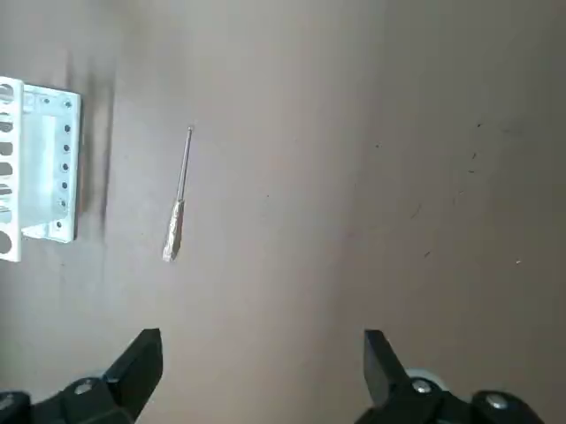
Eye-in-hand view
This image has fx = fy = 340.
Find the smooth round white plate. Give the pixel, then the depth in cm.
I can't see the smooth round white plate here.
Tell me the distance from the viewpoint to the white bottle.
I'd need a view that shows the white bottle, and this one doesn't.
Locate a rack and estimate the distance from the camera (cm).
(40, 168), 48.0 centimetres
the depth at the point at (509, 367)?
46.0 centimetres
